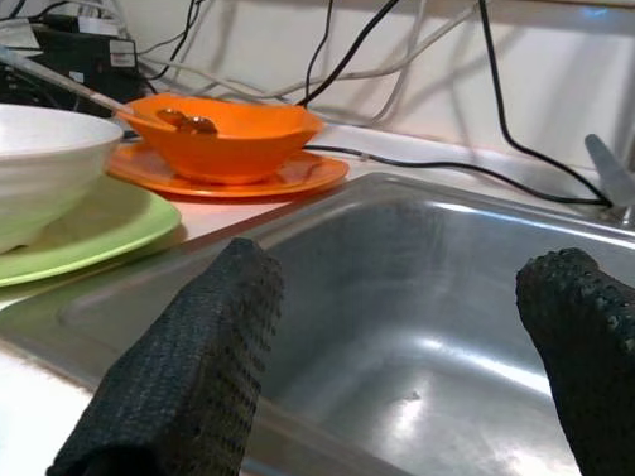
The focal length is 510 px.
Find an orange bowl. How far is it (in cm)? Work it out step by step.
Position in the image: (261, 149)
Edges: (137, 133), (299, 148)
Size in the image = sqrt((299 - 137)^2 + (148 - 133)^2) = 163 px
Actual size ≈ 13.2 cm
Distance = focal length * actual size / size in the image = 510 * 13.2 / 163 = 41.3 cm
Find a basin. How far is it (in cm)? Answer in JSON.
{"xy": [404, 360], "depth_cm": 51.4}
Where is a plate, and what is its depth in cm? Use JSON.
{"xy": [121, 216], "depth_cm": 34.1}
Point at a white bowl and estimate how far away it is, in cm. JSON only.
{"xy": [37, 158], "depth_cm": 23.8}
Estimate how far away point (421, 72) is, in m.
0.597
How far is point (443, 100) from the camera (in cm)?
59.5
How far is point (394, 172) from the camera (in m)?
0.585
